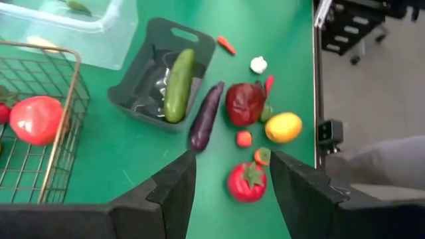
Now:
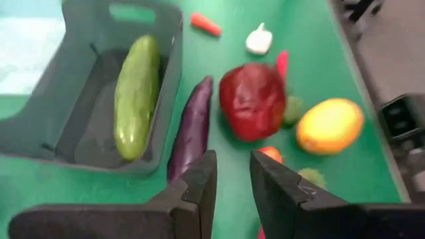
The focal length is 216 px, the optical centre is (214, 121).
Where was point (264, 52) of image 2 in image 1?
[260, 72]
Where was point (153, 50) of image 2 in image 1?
[192, 59]
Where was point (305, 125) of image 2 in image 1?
[270, 124]
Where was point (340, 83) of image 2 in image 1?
[302, 103]
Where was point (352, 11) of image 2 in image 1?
[340, 46]
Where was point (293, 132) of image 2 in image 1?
[264, 126]
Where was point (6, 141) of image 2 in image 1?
[114, 98]
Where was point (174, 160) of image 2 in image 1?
[194, 128]
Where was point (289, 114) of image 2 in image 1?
[264, 115]
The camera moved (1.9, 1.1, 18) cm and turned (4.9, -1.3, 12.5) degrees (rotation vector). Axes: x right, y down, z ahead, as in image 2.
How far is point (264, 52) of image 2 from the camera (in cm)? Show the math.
Match in image 1: (260, 72)
Lens distortion: small
Corrected for the turn = (260, 72) rotated by (-4.9, 1.3, -12.5) degrees = (255, 82)
Shift in y = 82 − 52 = 30 px
Pixels from centre = 82 − 121 = -39 px
Depth = (focal length × move down − pixels from centre × move ahead) / shift = (216 × 1.1 − (-39) × 18) / 30 = (237.6 − (-702)) / 30 = 939.6 / 30 = 31.3 cm
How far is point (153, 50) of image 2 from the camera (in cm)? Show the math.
Match in image 1: (192, 59)
Lens distortion: small
Corrected for the turn = (192, 59) rotated by (-4.9, 1.3, -12.5) degrees = (187, 84)
Shift in x = 187 − 153 = 34 px
Pixels from centre = 187 − 214 = -27 px
Depth = (focal length × move right − pixels from centre × move ahead) / shift = (216 × 1.9 − (-27) × 18) / 34 = (410.4 − (-486)) / 34 = 896.4 / 34 = 26.4 cm
